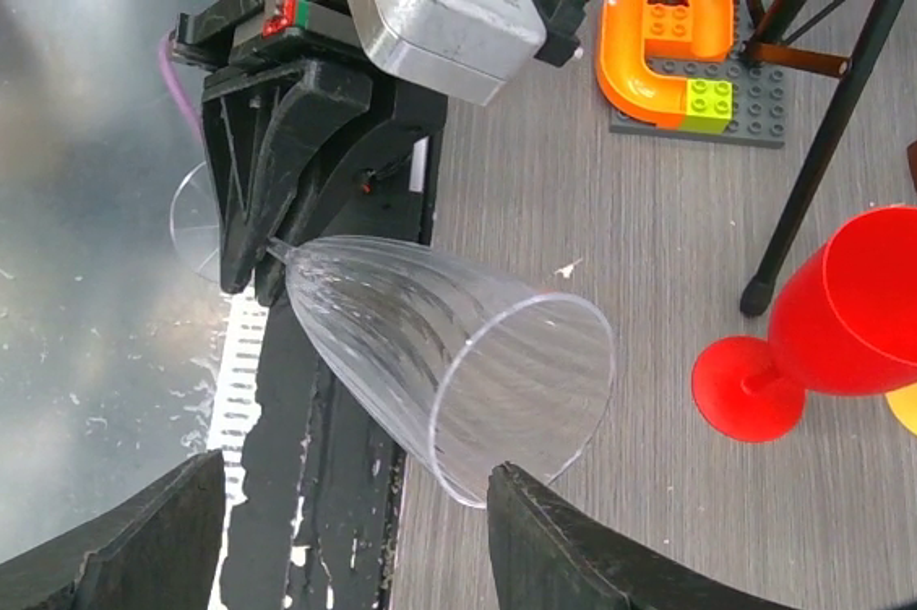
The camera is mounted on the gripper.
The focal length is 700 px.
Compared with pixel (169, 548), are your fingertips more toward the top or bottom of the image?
top
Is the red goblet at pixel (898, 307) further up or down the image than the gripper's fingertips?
up
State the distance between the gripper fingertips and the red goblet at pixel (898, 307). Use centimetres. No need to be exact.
approximately 37cm
